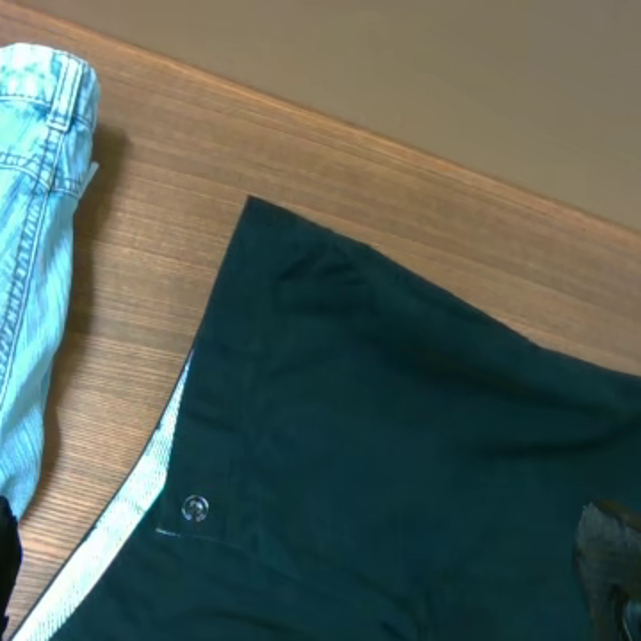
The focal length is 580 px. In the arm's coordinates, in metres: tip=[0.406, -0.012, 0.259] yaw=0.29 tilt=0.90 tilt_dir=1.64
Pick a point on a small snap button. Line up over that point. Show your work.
Small snap button: at (196, 506)
Spot straight below the gripper: (172, 561)
Offset right in the picture ~ 0.011 m
Offset up in the picture ~ 0.031 m
Picture right, in the arm's axes = (cos(yaw), sin(yaw)) = (cos(0.29), sin(0.29)) = (0.958, 0.286)
Picture up, in the arm's axes = (-sin(yaw), cos(yaw)) = (-0.286, 0.958)
Move = offset right * picture right + offset up * picture up = 0.011 * (0.958, 0.286) + 0.031 * (-0.286, 0.958) = (0.002, 0.033) m
Goal = tip + move = (0.406, -0.012) + (0.002, 0.033) = (0.408, 0.021) m
Distance to move = sqrt(0.002**2 + 0.033**2) = 0.033 m
Lined up before moving (within 0.02 m)? 0.033 >= 0.02, so no
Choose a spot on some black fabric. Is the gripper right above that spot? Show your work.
Black fabric: at (401, 444)
Spot straight below the gripper: (172, 561)
Offset right in the picture ~ 0.147 m
Offset up in the picture ~ 0.077 m
Picture right, in the arm's axes = (cos(yaw), sin(yaw)) = (cos(0.29), sin(0.29)) = (0.958, 0.286)
Picture up, in the arm's axes = (-sin(yaw), cos(yaw)) = (-0.286, 0.958)
Move = offset right * picture right + offset up * picture up = 0.147 * (0.958, 0.286) + 0.077 * (-0.286, 0.958) = (0.119, 0.116) m
Goal = tip + move = (0.406, -0.012) + (0.119, 0.116) = (0.525, 0.104) m
Distance to move = sqrt(0.119**2 + 0.116**2) = 0.166 m
Lined up (within 0.02 m)? 0.166 >= 0.02, so no
